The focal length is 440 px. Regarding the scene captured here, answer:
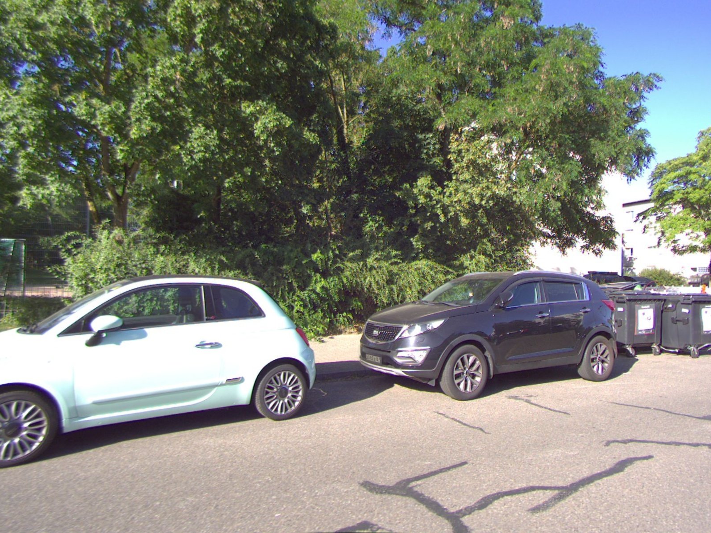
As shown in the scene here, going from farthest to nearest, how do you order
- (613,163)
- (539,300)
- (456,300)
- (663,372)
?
(613,163) > (663,372) > (539,300) > (456,300)

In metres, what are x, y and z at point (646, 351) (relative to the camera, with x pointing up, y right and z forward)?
(-1.75, 6.25, 9.38)

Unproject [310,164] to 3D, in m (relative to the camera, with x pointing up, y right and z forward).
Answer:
(2.18, -1.01, 9.77)

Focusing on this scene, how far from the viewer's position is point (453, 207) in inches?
468

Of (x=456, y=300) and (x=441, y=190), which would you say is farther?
(x=441, y=190)

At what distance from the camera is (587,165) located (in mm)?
11621

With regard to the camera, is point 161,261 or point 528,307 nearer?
point 528,307

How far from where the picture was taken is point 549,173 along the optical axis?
405 inches

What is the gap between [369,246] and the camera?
432 inches

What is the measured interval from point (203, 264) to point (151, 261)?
1.03m

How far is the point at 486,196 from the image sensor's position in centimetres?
1075

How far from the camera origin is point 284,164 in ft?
31.0

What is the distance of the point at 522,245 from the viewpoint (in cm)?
1209

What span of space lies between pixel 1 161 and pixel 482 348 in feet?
33.4

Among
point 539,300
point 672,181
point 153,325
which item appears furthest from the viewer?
point 672,181

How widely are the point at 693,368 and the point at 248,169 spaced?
28.7ft

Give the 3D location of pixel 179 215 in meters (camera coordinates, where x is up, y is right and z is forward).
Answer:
(1.64, -5.87, 14.66)

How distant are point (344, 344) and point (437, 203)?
13.9ft

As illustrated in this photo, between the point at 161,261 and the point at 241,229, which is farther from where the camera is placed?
the point at 241,229

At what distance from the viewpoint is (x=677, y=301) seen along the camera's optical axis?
9237 millimetres

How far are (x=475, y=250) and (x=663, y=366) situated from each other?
512cm

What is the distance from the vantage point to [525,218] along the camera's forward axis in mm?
12372

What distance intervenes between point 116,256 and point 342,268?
470cm
